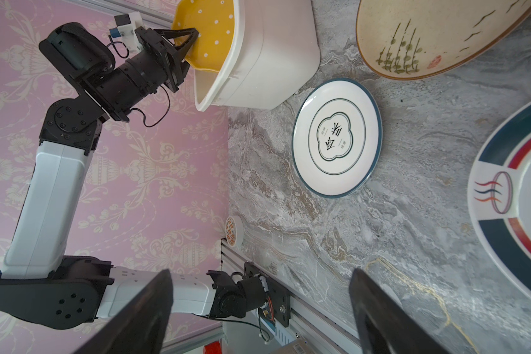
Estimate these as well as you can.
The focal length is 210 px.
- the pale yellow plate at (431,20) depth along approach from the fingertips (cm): 22.1
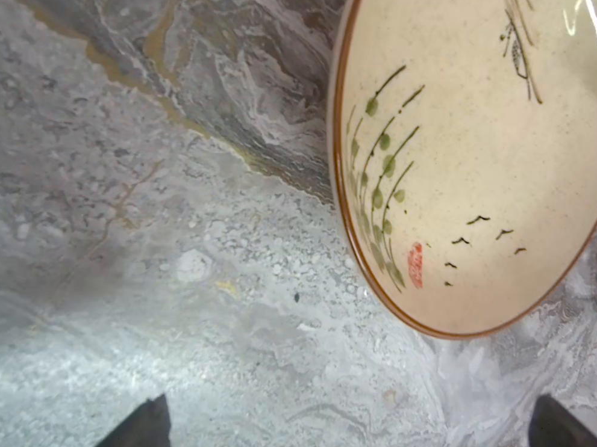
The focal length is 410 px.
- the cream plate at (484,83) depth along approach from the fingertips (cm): 12.0
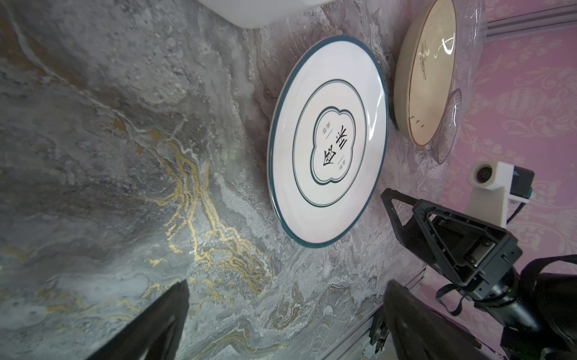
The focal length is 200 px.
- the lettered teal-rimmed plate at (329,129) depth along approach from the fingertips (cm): 13.3
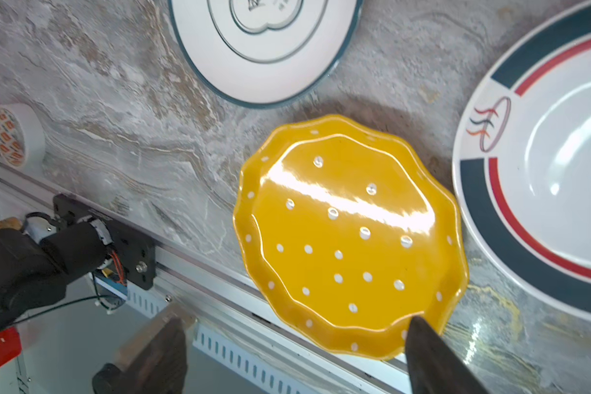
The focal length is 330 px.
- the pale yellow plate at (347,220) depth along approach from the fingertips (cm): 16.5
